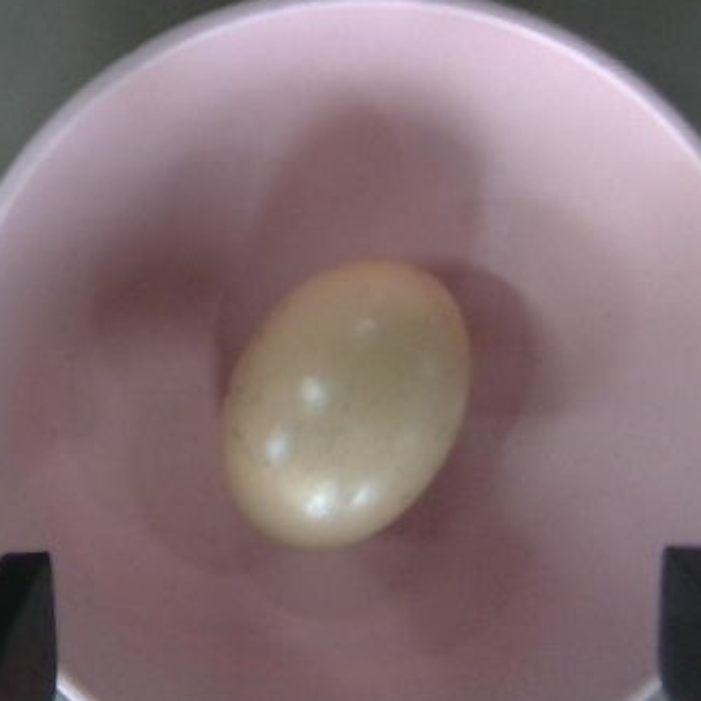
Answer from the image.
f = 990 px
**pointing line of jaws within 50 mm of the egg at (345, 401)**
Yes.

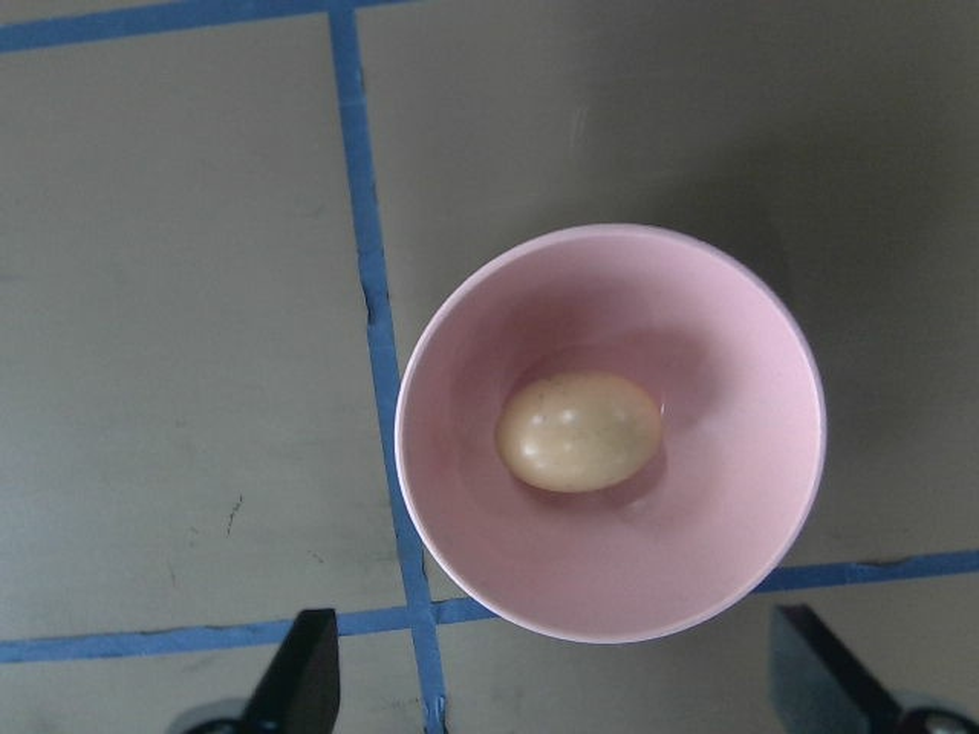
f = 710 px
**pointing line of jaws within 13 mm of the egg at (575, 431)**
No.

